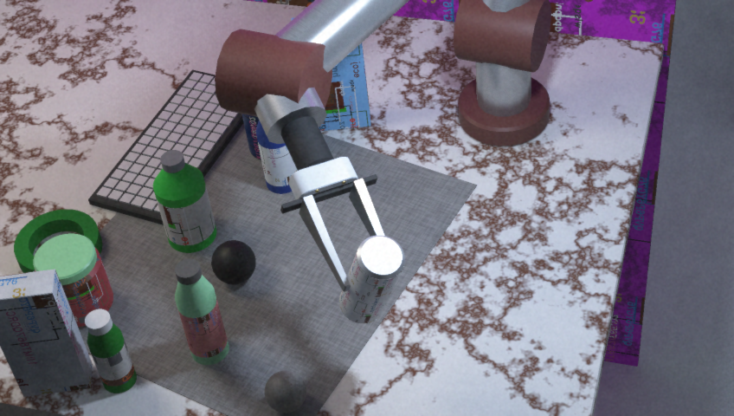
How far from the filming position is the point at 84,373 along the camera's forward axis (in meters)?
1.566

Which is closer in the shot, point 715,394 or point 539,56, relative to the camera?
point 539,56

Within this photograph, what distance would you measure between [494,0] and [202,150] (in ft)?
1.554

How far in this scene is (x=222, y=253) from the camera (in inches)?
65.00

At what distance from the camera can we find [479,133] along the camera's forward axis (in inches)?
71.74

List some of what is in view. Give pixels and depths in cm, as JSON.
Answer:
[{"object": "ball", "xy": [233, 262], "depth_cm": 164.6}, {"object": "jar", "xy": [77, 273], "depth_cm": 159.3}]

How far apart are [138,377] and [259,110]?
0.372 m

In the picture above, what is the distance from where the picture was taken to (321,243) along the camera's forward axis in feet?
4.745

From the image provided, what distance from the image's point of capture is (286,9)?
210.2 cm

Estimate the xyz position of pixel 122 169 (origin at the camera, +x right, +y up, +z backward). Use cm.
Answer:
(-35.2, 5.5, -184.0)

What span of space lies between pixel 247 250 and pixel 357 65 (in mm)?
323

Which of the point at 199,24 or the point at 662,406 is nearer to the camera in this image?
the point at 199,24

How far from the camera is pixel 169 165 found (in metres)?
1.645

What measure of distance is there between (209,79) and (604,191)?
0.632m

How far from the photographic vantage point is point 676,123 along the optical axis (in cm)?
300.7

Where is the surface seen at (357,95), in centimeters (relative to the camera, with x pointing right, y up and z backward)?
(-1.3, 16.1, -183.9)

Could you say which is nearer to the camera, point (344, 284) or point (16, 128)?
point (344, 284)

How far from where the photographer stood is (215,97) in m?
1.933
